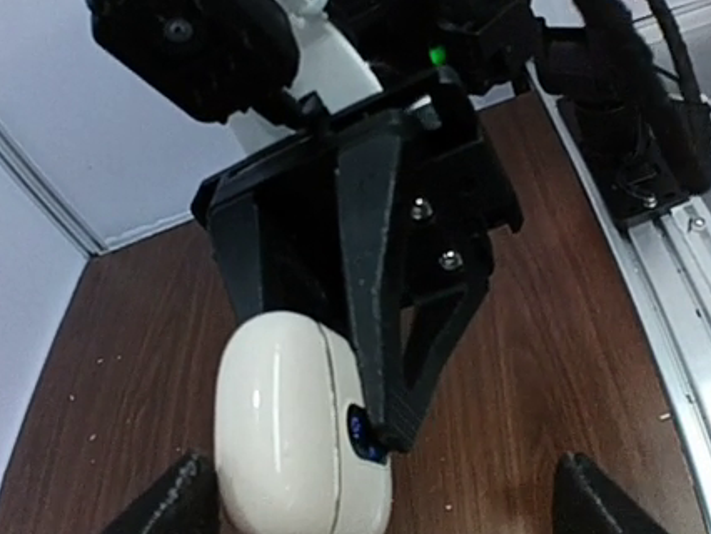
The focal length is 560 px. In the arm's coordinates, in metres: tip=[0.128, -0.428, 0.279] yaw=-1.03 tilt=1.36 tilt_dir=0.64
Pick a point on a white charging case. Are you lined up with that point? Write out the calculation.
White charging case: at (304, 493)
Going straight down, the gripper lands: below the picture
Gap right in the picture: about -0.011 m
Gap up in the picture: about -0.004 m
Picture right, in the arm's axes = (cos(yaw), sin(yaw)) = (cos(-1.03), sin(-1.03)) = (0.515, -0.857)
Picture up, in the arm's axes = (-sin(yaw), cos(yaw)) = (0.857, 0.515)
Move = gap right * picture right + gap up * picture up = -0.011 * (0.515, -0.857) + (-0.004) * (0.857, 0.515) = (-0.009, 0.007) m
Target = tip + move = (0.128, -0.428) + (-0.009, 0.007) = (0.119, -0.421) m
Distance to move = sqrt((-0.009)^2 + 0.007^2) = 0.011 m
Lined up (within 0.02 m)? 0.011 < 0.02, so yes
